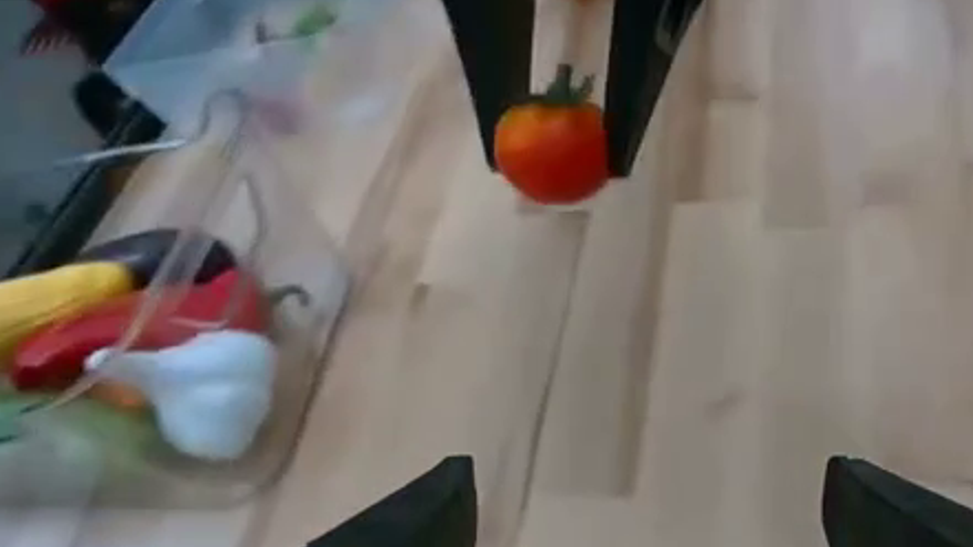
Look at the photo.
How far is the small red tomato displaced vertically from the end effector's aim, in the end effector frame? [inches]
up 1.8 inches
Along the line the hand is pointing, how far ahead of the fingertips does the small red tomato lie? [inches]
about 3.7 inches
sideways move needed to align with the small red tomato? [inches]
left 0.8 inches
